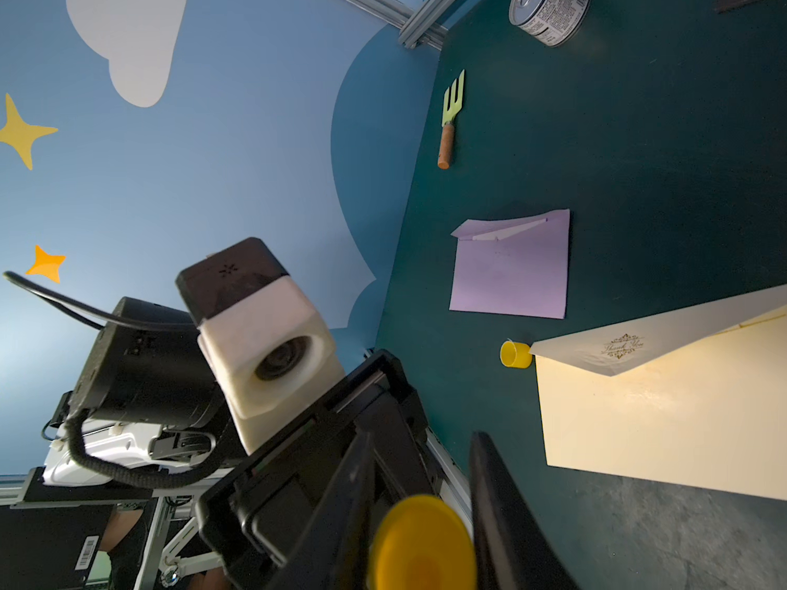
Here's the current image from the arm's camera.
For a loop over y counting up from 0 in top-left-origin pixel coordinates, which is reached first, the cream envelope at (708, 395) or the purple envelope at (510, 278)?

The purple envelope

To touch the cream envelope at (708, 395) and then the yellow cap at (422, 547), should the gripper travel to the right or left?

Left

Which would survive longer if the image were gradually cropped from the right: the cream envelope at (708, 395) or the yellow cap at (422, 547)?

The yellow cap

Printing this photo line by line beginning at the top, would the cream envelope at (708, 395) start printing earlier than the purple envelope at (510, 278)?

No

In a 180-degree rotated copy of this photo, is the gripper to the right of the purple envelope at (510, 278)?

Yes

